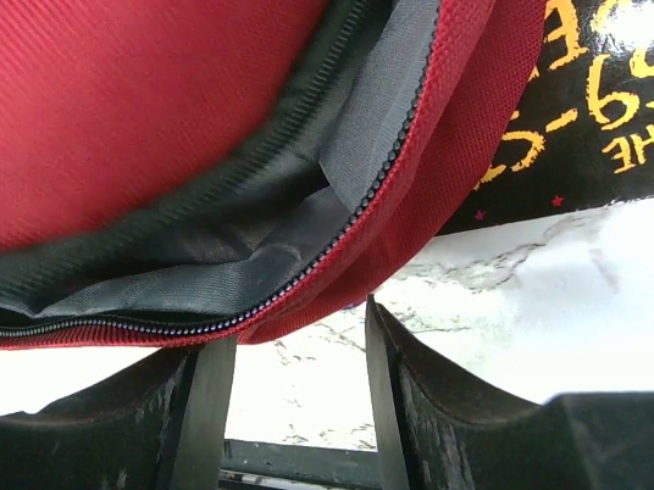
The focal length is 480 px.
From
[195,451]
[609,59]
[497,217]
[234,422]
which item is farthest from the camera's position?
[234,422]

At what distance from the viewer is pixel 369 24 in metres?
0.114

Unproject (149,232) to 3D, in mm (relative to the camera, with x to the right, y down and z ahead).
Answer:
(-39, -3, 105)

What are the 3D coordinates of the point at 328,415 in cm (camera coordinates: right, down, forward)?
(0.1, 8.0, 22.3)

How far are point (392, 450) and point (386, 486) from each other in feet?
0.060

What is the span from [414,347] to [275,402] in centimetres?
15.4

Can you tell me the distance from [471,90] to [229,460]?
0.251 m

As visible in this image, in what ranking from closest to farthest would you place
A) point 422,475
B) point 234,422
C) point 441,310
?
point 422,475, point 441,310, point 234,422

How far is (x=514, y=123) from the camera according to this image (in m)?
0.135

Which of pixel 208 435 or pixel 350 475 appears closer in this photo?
pixel 208 435

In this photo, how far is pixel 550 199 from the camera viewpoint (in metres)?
0.135

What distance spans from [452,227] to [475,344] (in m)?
0.052

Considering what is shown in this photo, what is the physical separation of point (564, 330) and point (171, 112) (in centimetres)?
13.9

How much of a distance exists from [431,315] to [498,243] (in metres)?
0.039

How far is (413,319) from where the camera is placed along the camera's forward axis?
0.189 m

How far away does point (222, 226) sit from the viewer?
0.377 ft

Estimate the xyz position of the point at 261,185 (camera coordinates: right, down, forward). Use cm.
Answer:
(-1.6, -1.4, 11.7)

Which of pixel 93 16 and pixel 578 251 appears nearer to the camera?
pixel 93 16

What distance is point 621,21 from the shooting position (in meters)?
0.119

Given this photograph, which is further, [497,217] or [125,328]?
[497,217]

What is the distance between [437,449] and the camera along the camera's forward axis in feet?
0.203

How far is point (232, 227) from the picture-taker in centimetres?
11.7

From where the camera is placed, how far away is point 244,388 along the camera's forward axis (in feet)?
0.820
